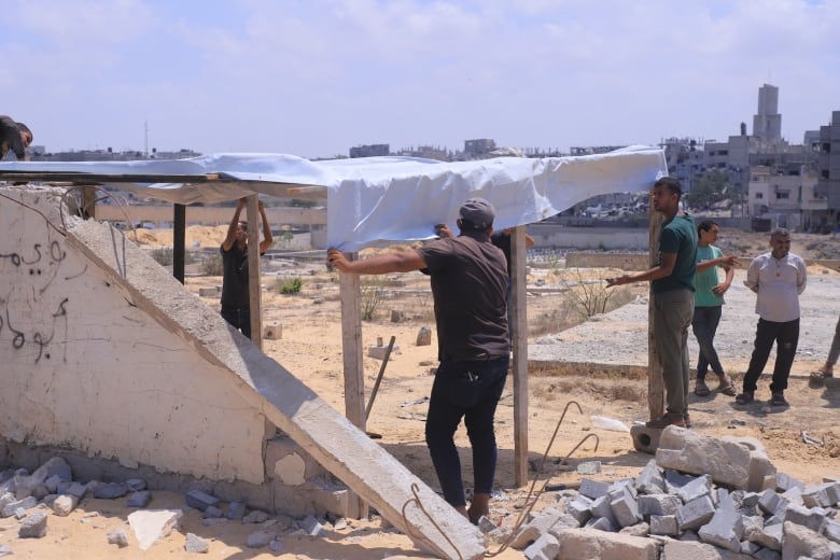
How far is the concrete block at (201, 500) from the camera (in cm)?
562.1
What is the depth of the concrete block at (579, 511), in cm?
532.0
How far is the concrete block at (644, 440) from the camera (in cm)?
754.7
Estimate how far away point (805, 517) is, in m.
5.074
